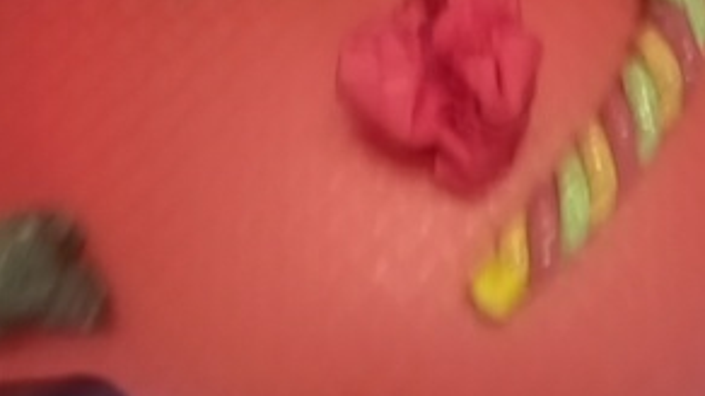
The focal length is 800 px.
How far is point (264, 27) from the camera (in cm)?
21.7
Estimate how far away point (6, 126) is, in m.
0.209
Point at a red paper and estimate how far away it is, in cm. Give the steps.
Position in the image: (440, 78)
Edges: (402, 1), (510, 160)
Size in the image = √((510 - 402)² + (160 - 1)²) = 192 px
Physical size ≈ 4.5 cm
Depth = focal length × physical size / size in the image = 800 × 4.5 / 192 = 18.8 cm
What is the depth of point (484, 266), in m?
0.196
